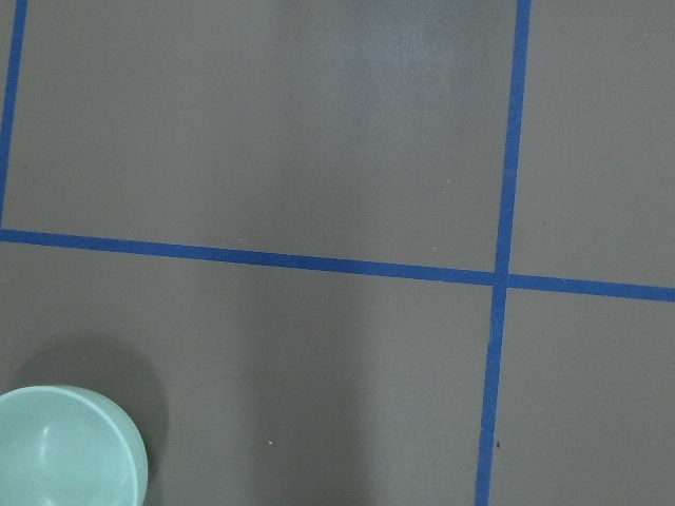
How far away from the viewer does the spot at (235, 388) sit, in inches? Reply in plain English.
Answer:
Looking through the camera, the spot at (235, 388) is about 14.7 in away.
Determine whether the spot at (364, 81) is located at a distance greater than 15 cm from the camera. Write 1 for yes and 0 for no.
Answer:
1
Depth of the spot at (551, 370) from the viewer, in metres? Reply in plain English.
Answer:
Looking through the camera, the spot at (551, 370) is about 0.353 m away.
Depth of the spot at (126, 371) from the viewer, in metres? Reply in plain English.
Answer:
From the lens, the spot at (126, 371) is about 0.381 m away.
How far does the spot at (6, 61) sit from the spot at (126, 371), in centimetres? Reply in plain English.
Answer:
From the spot at (126, 371) to the spot at (6, 61) it is 27.2 cm.
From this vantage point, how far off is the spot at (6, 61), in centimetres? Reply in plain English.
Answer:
Relative to the camera, the spot at (6, 61) sits at a depth of 39.7 cm.
